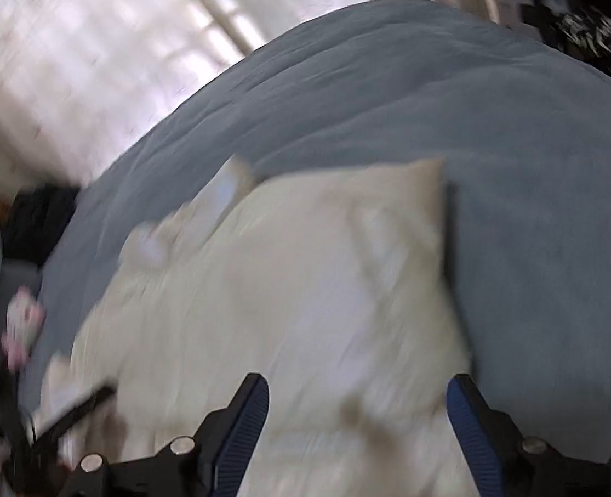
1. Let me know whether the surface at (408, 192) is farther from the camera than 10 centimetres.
Yes.
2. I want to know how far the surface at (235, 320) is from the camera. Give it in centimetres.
Close to 28.5 centimetres.
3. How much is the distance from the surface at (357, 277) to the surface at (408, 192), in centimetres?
9.2 centimetres
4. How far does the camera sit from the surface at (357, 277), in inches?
I'd say 8.3 inches.
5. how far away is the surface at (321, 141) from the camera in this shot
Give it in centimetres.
Looks like 42.8 centimetres.
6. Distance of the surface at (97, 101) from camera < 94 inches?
Yes.
